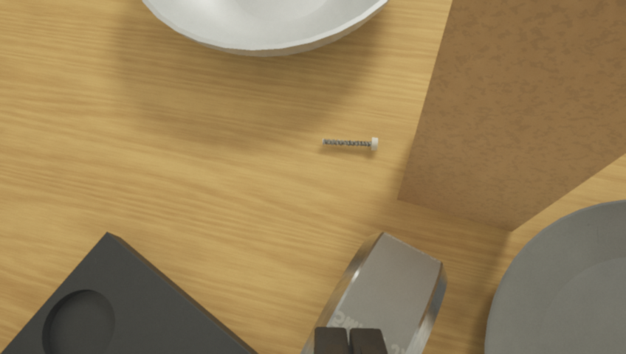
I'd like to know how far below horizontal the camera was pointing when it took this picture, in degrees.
69

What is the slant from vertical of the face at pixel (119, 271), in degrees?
90

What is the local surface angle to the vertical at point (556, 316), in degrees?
90

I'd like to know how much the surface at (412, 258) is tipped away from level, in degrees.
52

